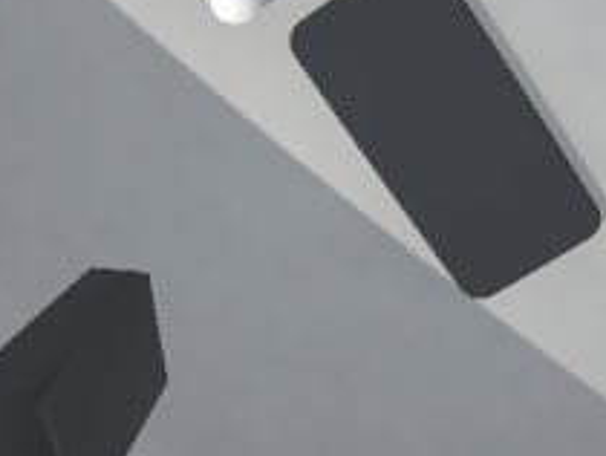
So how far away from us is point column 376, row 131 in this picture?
32.1 centimetres
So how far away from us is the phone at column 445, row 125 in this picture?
31.3 centimetres
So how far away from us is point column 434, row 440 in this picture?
38.9 centimetres
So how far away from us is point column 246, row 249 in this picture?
36.5 centimetres
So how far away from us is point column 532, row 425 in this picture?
37.4 centimetres
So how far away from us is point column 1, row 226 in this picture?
39.3 centimetres
